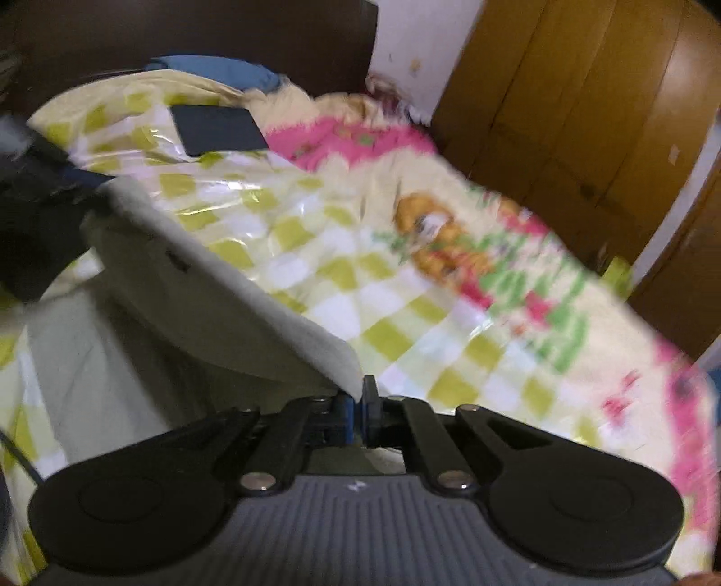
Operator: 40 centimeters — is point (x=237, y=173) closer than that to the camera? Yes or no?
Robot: No.
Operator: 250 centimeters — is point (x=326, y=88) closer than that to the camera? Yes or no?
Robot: Yes.
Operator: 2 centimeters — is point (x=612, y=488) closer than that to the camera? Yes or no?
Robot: No.
